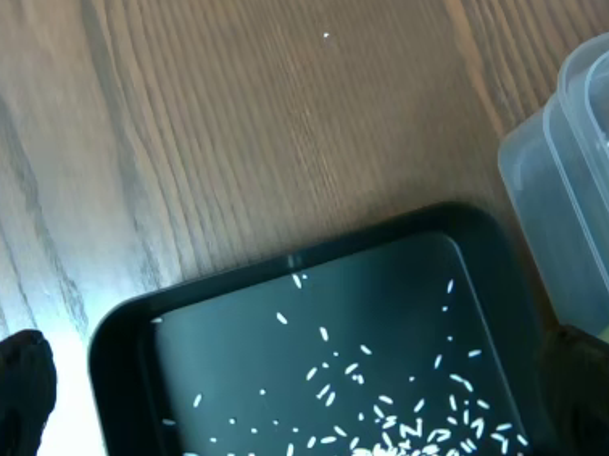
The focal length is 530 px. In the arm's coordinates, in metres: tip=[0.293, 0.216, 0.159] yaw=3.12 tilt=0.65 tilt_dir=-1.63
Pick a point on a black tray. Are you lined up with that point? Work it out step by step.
Black tray: pixel (197, 340)
Where the gripper would land if it went straight down: (281, 307)
Error right in the picture ≈ -0.041 m
Error up in the picture ≈ -0.017 m
Picture right, in the arm's axes = (cos(yaw), sin(yaw)) = (cos(3.12), sin(3.12)) = (-1.000, 0.022)
Picture up, in the arm's axes = (-sin(yaw), cos(yaw)) = (-0.022, -1.000)
Move = error right * picture right + error up * picture up = -0.041 * (-1.000, 0.022) + (-0.017) * (-0.022, -1.000) = (0.041, 0.016) m
Target = tip + move = (0.293, 0.216) + (0.041, 0.016) = (0.334, 0.232) m
Length of the move = sqrt(0.041^2 + 0.016^2) = 0.044 m
Lined up (within 0.02 m)? 0.044 >= 0.02, so no
